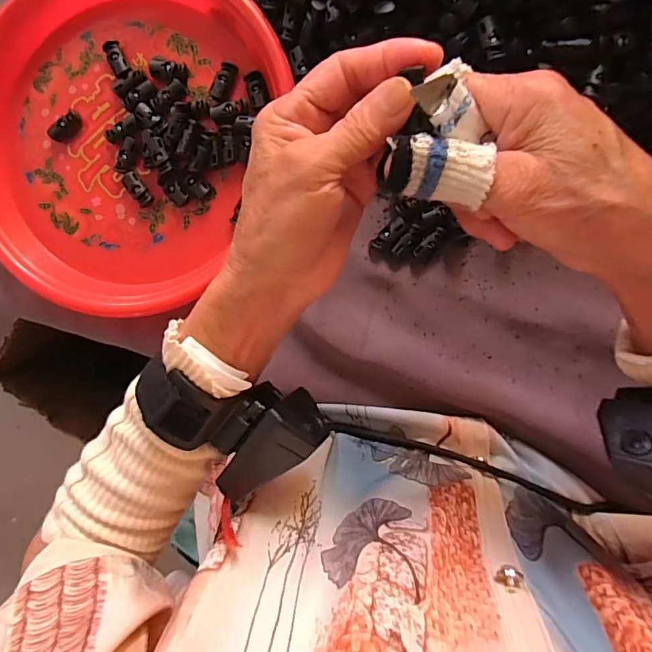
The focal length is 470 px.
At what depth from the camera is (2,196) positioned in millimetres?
333

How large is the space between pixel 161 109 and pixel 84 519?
0.269 m

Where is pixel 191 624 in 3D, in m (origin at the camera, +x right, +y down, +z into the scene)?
(-0.062, 0.128, 0.224)

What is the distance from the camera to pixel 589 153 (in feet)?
0.589

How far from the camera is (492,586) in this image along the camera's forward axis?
0.844 ft

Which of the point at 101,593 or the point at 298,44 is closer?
the point at 101,593

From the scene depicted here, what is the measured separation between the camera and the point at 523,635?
0.234 metres

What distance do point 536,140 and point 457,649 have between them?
209 mm

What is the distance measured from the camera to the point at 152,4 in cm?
30.9

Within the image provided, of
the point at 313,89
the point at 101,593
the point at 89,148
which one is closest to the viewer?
the point at 313,89

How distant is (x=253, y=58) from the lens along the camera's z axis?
31.1 cm

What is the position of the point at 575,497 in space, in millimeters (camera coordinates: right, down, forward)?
(159, 107, 353)

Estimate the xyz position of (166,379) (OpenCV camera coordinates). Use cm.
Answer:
(-8.0, 2.5, 23.3)

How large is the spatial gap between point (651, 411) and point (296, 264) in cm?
15.9

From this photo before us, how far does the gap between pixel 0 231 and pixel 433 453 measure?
1.170 ft

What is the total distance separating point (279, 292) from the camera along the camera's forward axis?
0.216 meters

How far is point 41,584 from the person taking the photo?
0.766 feet

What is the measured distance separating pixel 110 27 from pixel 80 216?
146 mm

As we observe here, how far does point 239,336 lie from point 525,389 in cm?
21.8

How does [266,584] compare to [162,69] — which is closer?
[266,584]

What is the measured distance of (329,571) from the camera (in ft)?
0.880

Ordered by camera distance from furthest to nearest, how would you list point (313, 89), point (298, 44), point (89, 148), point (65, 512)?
point (89, 148) > point (298, 44) > point (65, 512) > point (313, 89)
